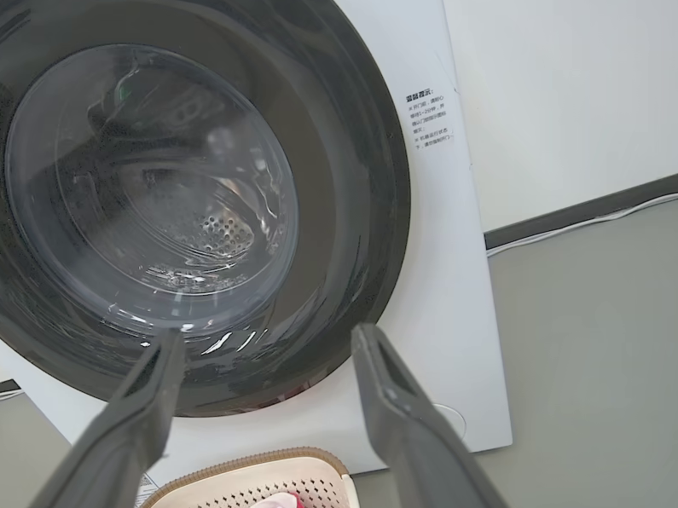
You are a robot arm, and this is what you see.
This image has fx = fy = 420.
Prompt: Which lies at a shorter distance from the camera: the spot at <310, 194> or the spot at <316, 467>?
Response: the spot at <310, 194>

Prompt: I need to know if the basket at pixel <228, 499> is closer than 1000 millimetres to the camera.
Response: yes

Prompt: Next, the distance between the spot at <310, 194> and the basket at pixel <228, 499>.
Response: 413 millimetres

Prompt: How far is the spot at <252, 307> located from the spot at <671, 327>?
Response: 674 millimetres

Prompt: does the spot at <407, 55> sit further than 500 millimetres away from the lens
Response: no

